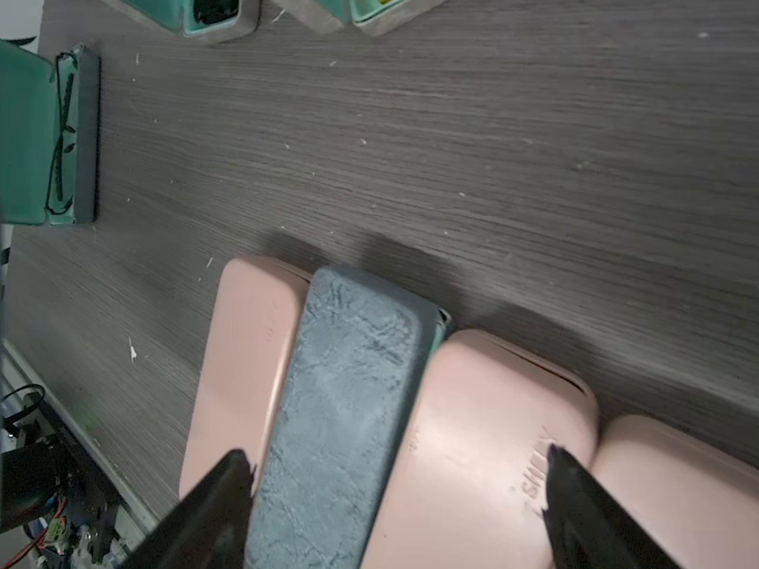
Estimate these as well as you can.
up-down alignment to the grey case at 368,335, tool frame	32 mm down
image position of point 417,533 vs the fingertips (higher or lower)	lower
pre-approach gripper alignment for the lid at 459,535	19 mm right; 83 mm down
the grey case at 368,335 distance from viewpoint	185 mm
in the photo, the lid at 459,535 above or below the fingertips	below
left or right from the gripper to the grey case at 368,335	left
